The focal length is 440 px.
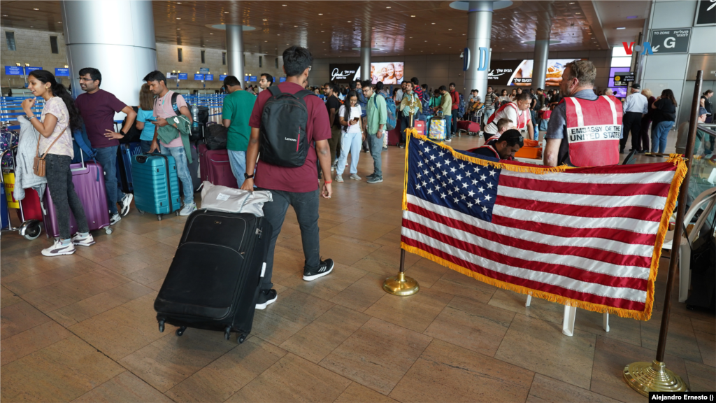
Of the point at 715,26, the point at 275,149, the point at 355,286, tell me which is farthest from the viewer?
the point at 715,26

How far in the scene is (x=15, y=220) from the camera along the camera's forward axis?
17.8 ft

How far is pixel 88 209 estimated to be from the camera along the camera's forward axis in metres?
4.79

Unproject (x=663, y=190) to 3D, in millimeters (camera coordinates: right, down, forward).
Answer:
(1691, -60, 2412)

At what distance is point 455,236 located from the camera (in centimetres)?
332

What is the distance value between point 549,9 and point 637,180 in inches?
702

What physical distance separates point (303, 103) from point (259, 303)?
1.51 m

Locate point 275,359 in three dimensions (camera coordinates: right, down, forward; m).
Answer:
(-0.51, 0.97, 2.68)

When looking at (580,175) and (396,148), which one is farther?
(396,148)

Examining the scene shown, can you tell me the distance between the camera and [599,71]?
31.9m

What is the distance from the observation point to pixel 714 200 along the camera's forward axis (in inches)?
120

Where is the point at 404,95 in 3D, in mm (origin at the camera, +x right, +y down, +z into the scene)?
(1203, -2741, 11266)

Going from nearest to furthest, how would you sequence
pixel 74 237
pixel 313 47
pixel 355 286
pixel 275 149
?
pixel 275 149 < pixel 355 286 < pixel 74 237 < pixel 313 47

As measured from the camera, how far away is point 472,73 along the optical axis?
16.5 metres

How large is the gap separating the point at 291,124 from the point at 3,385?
2.22 meters

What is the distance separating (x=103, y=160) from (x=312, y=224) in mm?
3290

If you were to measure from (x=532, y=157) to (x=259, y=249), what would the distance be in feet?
14.2

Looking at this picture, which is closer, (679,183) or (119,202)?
(679,183)

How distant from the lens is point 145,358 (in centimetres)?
267

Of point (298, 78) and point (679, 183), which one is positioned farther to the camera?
point (298, 78)

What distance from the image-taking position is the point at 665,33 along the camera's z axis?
35.0 feet

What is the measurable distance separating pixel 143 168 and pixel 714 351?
19.0 ft

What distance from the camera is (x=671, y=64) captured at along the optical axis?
10.8 meters
